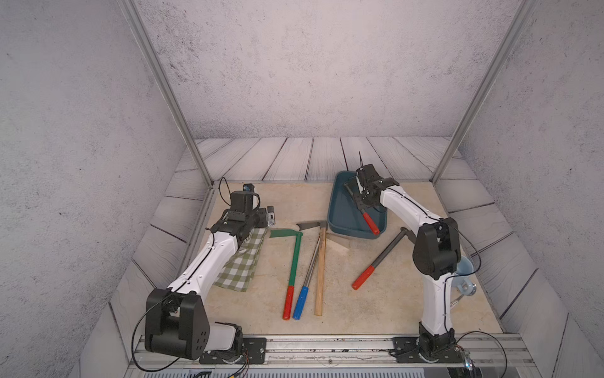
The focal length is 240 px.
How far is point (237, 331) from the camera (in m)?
0.67
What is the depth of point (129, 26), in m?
0.73
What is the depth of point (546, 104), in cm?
67.7
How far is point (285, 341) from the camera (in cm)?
77.8
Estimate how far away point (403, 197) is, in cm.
65.6
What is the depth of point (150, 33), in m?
0.77
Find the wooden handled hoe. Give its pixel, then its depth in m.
(305, 224), 1.039 m
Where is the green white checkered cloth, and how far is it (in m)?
(238, 274), 0.907 m
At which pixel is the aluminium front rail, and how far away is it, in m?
(482, 352), 0.759 m
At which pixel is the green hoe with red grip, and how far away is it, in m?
(289, 298), 0.836 m
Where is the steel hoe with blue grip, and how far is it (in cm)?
(302, 296), 85.1 cm
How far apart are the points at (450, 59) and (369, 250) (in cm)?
75.9
